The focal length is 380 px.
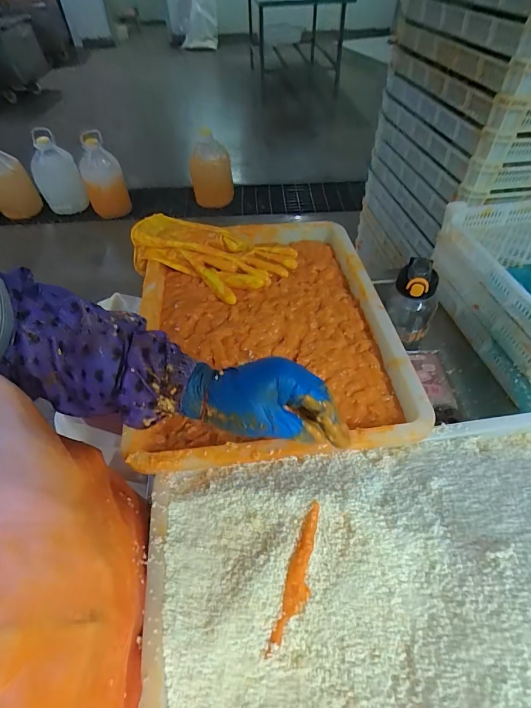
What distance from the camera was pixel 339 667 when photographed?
345 millimetres

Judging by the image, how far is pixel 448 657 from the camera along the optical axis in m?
0.308

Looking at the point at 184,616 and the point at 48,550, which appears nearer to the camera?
the point at 48,550

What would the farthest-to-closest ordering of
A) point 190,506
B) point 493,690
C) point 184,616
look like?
1. point 190,506
2. point 184,616
3. point 493,690

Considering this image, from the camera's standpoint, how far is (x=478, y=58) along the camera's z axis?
121.1 centimetres

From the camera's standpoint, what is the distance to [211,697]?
0.346 meters

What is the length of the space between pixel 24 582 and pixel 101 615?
78mm

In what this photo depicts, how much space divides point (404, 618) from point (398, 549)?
0.055m

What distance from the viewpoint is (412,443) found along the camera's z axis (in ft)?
1.577

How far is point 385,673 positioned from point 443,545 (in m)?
0.120

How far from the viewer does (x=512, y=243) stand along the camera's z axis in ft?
2.956

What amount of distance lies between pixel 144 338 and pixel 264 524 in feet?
0.755

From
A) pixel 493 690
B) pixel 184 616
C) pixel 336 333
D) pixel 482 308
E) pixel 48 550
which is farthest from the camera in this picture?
pixel 482 308

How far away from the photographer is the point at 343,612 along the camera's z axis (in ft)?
1.167

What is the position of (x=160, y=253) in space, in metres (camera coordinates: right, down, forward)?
(-0.225, -0.215, 0.808)

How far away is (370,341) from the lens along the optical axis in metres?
0.625

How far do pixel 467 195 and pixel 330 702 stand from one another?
1.191 metres

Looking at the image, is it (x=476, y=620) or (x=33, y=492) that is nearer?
(x=33, y=492)

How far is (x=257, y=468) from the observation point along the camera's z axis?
45.5 centimetres

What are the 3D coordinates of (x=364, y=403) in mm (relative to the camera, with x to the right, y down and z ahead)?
(141, 70, 536)

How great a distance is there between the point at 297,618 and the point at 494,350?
0.612 meters

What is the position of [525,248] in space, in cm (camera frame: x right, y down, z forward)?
(61.2, -24.8, 88.9)
